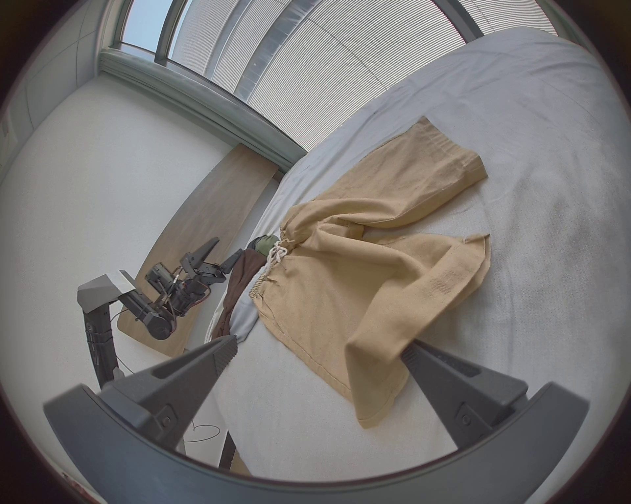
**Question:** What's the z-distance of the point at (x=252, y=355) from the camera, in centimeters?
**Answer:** 33.8

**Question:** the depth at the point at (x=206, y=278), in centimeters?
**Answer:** 32.2

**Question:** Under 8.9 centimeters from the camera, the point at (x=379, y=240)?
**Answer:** no

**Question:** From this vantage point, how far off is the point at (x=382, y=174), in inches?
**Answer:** 11.1

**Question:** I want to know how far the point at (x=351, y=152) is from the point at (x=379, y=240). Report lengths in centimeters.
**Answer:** 39.5

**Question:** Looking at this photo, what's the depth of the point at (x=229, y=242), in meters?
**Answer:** 0.982

